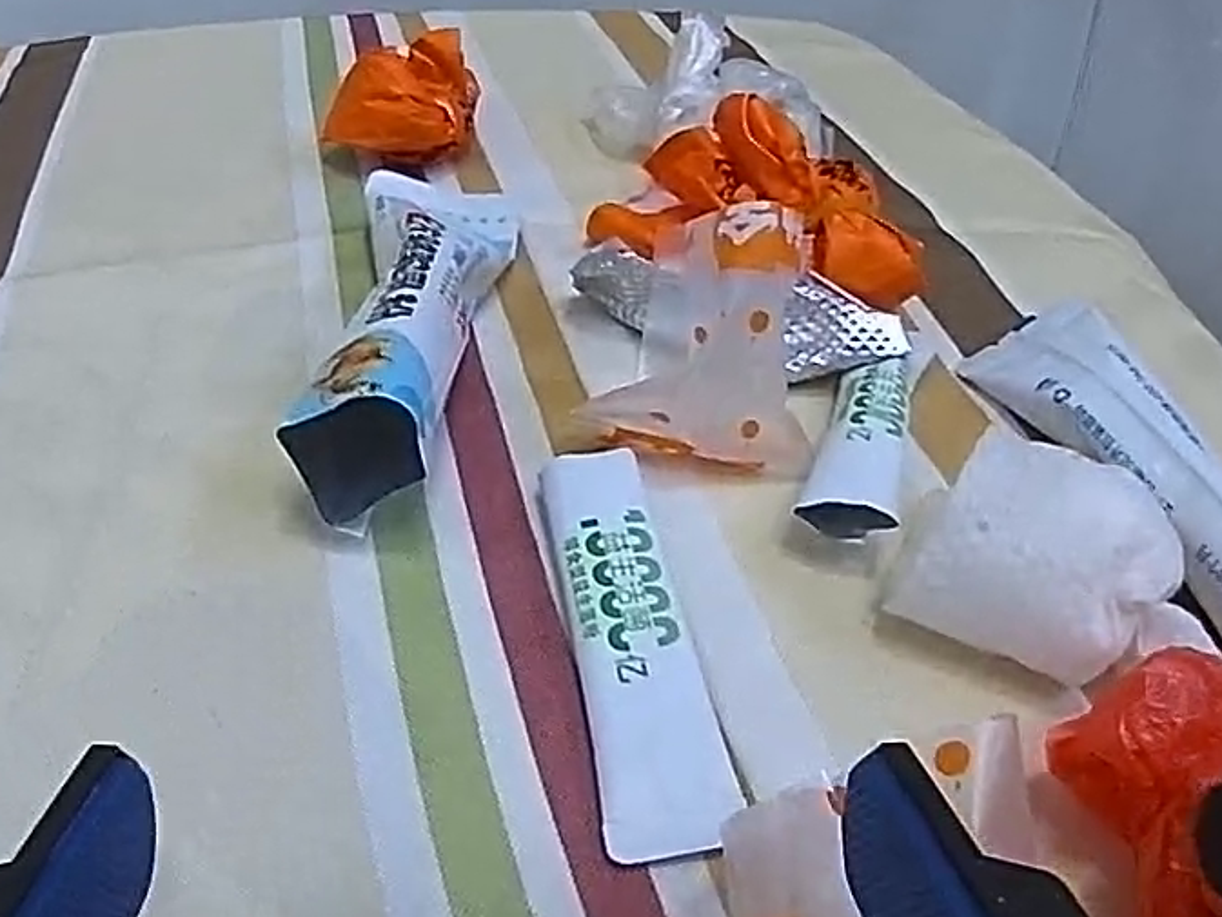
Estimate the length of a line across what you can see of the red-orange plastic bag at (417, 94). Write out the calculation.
True span ≈ 4.2 cm
Opposite edges: (343, 76), (474, 108)
Span in the image = √((474 − 343)² + (108 − 76)²) = 135 px
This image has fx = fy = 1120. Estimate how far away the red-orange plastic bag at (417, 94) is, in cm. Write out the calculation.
Distance from the camera = focal length × true span / span in the image = 1120 × 4.2 / 135 = 34.8 cm
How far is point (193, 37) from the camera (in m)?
0.445
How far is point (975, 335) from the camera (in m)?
0.288
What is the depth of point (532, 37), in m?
0.448
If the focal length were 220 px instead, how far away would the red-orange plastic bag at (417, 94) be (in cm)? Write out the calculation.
Distance from the camera = focal length × true span / span in the image = 220 × 4.2 / 135 = 6.8 cm
